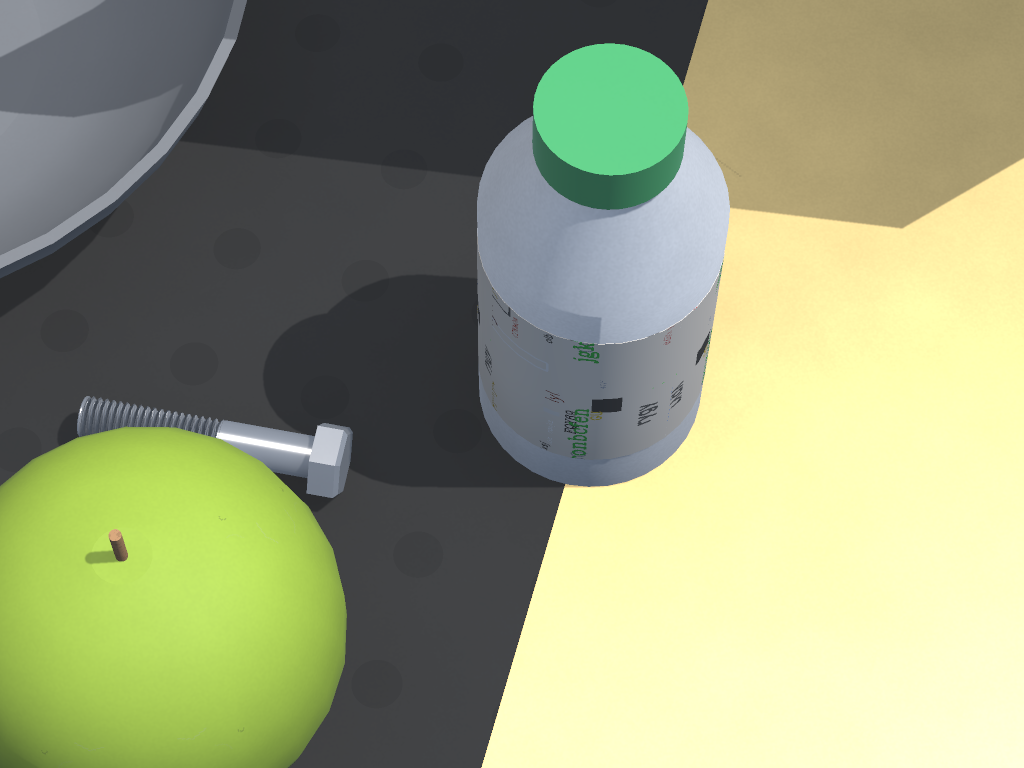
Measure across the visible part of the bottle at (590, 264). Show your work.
Actual size ≈ 5.1 cm
Endpoints: (477, 264), (722, 264)
Size in the image = 722 - 477 = 245 px
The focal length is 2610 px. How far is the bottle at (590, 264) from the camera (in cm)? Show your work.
Depth = focal length · actual size / size in the image = 2610 · 5.1 / 245 = 54.3 cm
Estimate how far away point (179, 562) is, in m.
0.508
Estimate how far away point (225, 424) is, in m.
0.592
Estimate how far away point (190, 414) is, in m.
0.607
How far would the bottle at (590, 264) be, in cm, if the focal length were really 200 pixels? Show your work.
Depth = focal length · actual size / size in the image = 200 · 5.1 / 245 = 4.2 cm
